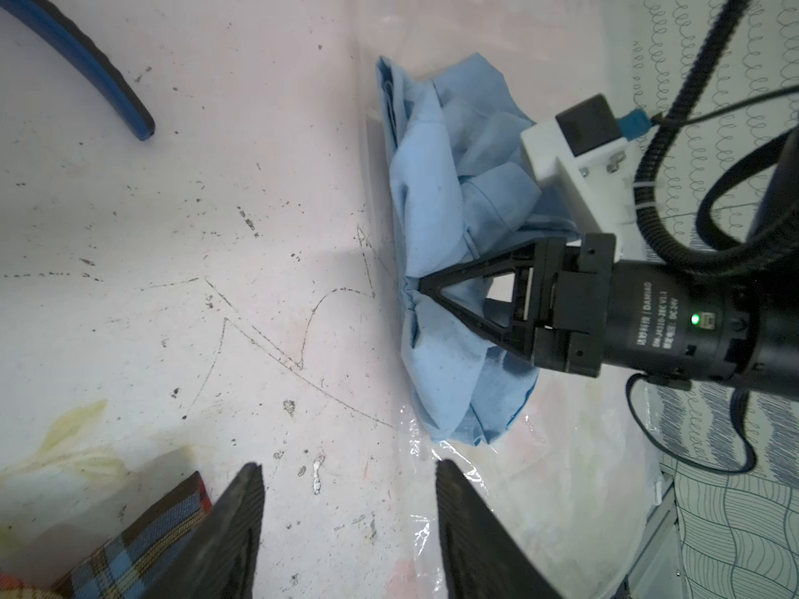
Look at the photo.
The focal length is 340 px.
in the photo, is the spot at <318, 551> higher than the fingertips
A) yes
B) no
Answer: B
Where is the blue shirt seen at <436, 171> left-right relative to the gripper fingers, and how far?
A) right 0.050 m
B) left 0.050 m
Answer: A
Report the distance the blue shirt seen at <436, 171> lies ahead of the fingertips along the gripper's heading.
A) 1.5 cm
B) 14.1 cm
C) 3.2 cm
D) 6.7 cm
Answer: B
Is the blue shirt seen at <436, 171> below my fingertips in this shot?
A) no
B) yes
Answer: A
